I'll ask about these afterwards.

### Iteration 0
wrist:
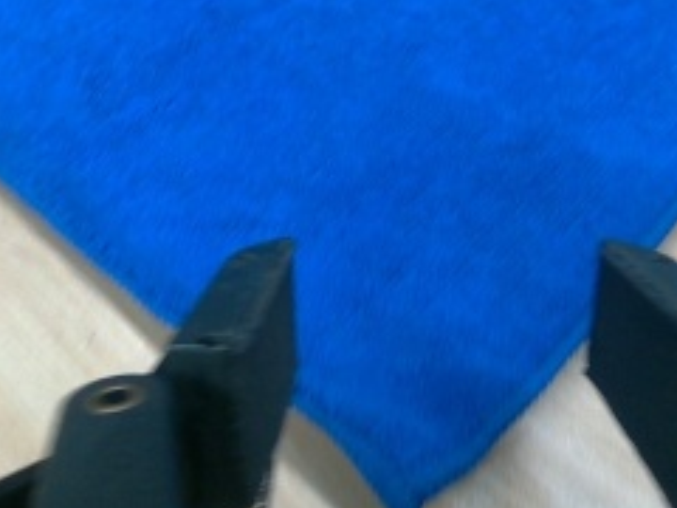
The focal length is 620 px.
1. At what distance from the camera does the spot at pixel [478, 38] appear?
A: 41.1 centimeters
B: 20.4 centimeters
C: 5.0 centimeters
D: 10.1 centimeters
B

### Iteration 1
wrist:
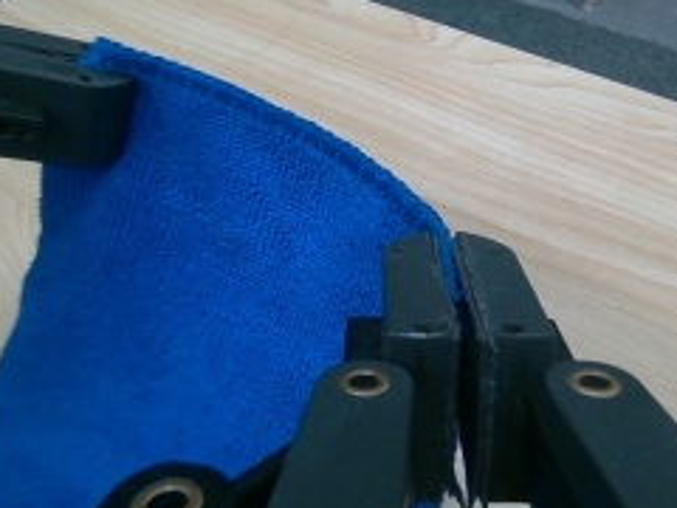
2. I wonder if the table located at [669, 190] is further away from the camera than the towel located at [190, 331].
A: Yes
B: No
A
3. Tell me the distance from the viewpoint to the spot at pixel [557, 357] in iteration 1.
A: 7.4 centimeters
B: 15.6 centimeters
A
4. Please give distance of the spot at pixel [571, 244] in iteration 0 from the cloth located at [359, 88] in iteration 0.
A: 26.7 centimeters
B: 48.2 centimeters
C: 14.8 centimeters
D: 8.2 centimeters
D
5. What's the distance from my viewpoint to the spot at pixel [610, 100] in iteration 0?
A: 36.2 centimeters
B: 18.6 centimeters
B
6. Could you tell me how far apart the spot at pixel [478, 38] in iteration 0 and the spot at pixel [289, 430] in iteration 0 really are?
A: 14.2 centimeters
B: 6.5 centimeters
A
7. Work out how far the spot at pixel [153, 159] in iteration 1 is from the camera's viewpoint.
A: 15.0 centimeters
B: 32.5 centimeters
A
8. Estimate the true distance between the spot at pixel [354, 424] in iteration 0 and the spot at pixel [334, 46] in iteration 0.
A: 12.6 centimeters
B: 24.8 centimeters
A
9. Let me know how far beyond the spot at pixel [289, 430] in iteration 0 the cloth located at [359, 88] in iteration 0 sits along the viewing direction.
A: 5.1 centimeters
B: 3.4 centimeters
A
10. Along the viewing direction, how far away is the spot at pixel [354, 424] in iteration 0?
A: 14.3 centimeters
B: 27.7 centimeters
A
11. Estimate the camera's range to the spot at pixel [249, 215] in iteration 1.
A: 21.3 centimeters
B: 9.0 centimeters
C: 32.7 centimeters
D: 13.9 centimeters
D
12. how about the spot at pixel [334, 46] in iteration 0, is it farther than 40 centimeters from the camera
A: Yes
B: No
B
